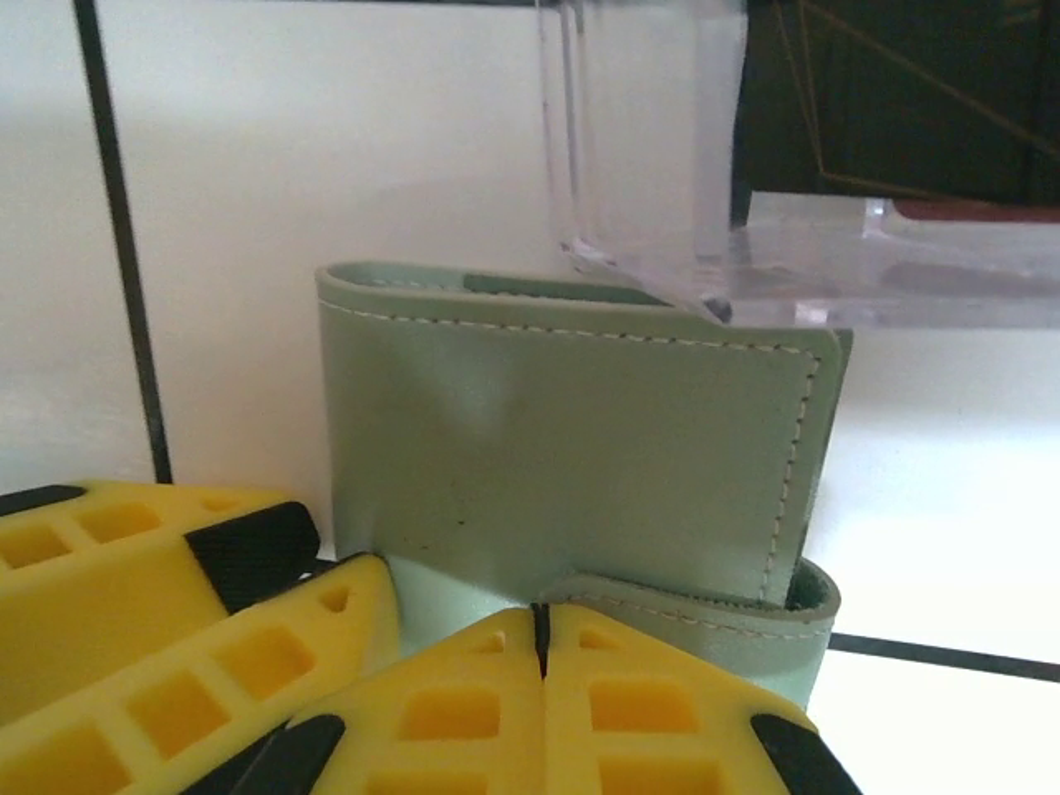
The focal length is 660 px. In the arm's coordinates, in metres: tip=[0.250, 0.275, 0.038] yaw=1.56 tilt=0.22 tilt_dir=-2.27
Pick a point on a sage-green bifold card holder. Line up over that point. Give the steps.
Sage-green bifold card holder: pixel (572, 439)
Going straight down, the gripper lands at: (568, 544)
Error right in the picture ≈ 0.004 m
Error up in the picture ≈ 0.029 m
Picture right, in the arm's axes = (cos(yaw), sin(yaw)) = (cos(1.56), sin(1.56)) = (0.011, 1.000)
Picture up, in the arm's axes = (-sin(yaw), cos(yaw)) = (-1.000, 0.011)
Move = error right × picture right + error up × picture up = 0.004 × (0.011, 1.000) + 0.029 × (-1.000, 0.011) = (-0.029, 0.004) m
Target = tip + move = (0.250, 0.275) + (-0.029, 0.004) = (0.221, 0.279) m
Distance to move = √((-0.029)² + 0.004²) = 0.029 m
Already lined up (within 0.02 m)? 0.029 ≥ 0.02, so no
